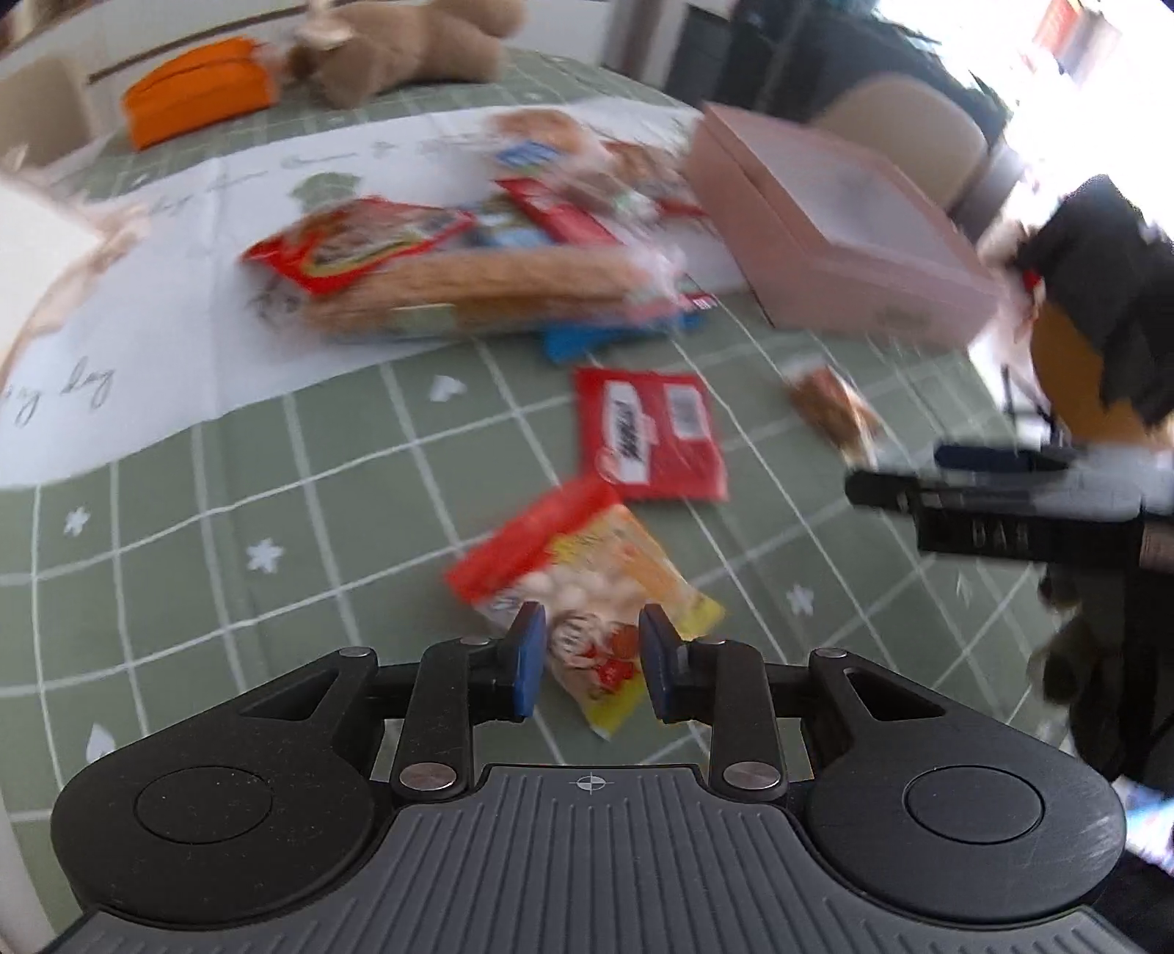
1. Of the orange pouch at (210, 84) and the snack packet at (646, 425), which has the smaller depth?
the snack packet
2. What depth does the camera see the pink box at?
25.3 centimetres
3. How wide is the snack packet at (646, 425) from the gripper's point of view?
6.0 centimetres
4. Estimate the camera's range to the plush bear.
33.9 centimetres
